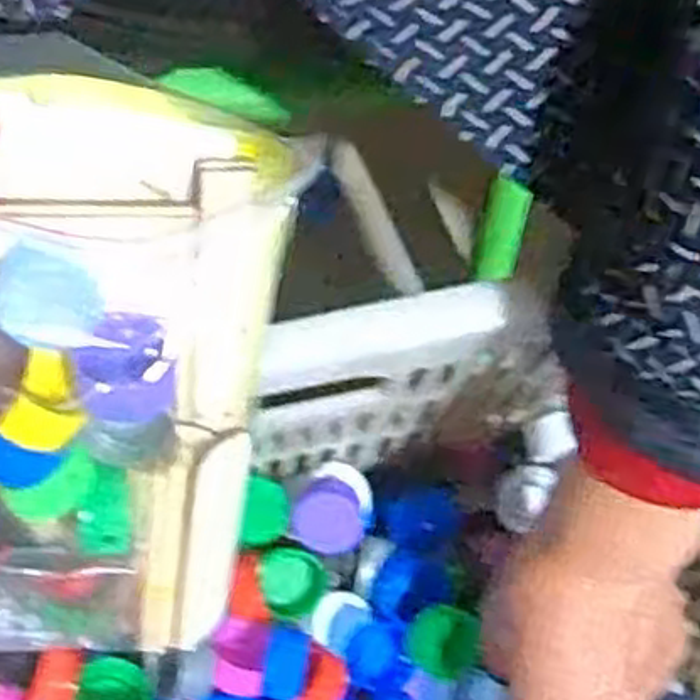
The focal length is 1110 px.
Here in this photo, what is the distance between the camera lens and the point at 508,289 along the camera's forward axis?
0.396 m

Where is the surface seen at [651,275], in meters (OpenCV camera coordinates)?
(0.083, -0.019, 0.329)

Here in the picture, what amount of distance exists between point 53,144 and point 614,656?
0.279m

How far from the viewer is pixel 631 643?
43.0 centimetres

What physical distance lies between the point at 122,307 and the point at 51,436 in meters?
0.046

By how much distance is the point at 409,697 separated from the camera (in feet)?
1.632

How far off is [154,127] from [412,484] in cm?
26.2

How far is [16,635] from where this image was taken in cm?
39.3

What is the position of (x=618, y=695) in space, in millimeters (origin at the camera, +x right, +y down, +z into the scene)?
(104, 136, 438)

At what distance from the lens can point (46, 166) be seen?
1.057ft

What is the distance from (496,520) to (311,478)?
100 mm

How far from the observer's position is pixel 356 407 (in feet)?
1.520

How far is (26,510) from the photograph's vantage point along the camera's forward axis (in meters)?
0.354

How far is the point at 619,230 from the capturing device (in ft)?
1.125

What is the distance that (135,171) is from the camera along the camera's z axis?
328 millimetres

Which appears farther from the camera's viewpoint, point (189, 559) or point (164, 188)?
point (189, 559)

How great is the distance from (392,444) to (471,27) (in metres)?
0.224

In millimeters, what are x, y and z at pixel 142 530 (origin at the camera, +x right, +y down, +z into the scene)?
(-71, 62, 369)

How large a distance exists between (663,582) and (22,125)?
283mm
